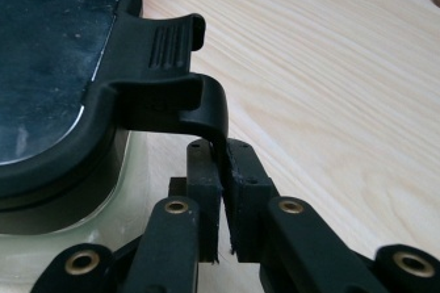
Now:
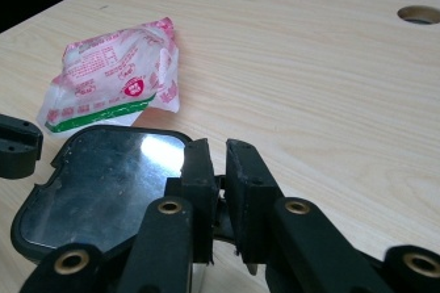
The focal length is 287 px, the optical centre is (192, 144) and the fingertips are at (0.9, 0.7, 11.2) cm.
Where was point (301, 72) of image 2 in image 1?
[298, 27]
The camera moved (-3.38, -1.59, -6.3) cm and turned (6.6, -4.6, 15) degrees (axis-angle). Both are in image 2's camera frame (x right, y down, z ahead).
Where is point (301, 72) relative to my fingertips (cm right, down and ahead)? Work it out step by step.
Same point in image 1: (298, 27)
Lens distortion: small
Corrected for the turn = (298, 27) rotated by (-6.6, 4.6, -15) degrees = (290, 35)
Parallax in y = 35 − 72 = -37 px
Pixels from centre = 35 − 144 = -109 px
Depth = (focal length × move down − pixels from centre × move ahead) ÷ parallax = (287 × (-1.59) − (-109) × (-6.3)) ÷ (-37) = (-456.33 − 686.7) ÷ (-37) = -1143.03 ÷ (-37) = 30.9 cm
Right of the camera = (x − centre x) × depth ÷ focal length = (301 − 192) × 30.9 ÷ 287 = 11.7 cm
Down from the camera = (y − centre y) × depth ÷ focal length = (72 − 144) × 30.9 ÷ 287 = -7.8 cm
From the fingertips = (right, down, depth) − fingertips = (11.7, -7.8, 30.9) − (0.9, 0.7, 11.2) = (10.8, -8.5, 19.7) cm
Would the fingertips close on that exact spot? no
